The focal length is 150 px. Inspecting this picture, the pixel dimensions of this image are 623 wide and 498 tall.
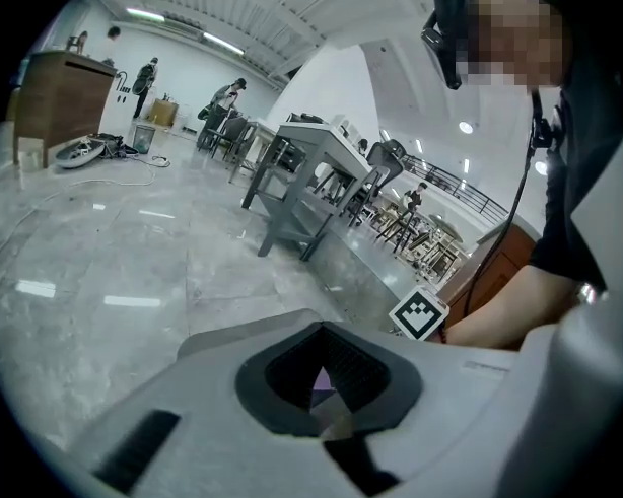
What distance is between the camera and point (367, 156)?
1.583 m

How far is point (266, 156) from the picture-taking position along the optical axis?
1.089 metres

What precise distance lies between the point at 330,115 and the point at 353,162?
326.0 centimetres

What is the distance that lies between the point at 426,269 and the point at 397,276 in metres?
1.566

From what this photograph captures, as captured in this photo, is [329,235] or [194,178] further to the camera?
[194,178]

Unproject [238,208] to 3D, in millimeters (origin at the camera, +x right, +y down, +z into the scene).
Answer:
(-623, -347, 1227)

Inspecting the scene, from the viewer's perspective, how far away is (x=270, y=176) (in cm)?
175.4

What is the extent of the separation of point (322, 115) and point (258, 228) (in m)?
3.229

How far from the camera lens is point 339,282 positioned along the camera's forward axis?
0.948m

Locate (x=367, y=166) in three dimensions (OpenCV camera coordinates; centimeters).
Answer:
(34.1, -50.3, 83.3)

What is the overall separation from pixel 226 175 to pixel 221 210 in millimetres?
1074

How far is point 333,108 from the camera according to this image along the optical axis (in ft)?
8.783

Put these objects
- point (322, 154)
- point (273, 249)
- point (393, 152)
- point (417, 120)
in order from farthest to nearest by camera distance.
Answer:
point (417, 120)
point (393, 152)
point (273, 249)
point (322, 154)

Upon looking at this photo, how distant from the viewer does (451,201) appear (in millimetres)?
4376

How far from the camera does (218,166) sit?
189.3 cm

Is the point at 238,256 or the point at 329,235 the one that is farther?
the point at 329,235

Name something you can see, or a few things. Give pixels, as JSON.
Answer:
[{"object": "small label", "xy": [490, 370]}]

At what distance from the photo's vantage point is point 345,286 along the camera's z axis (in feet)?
2.996
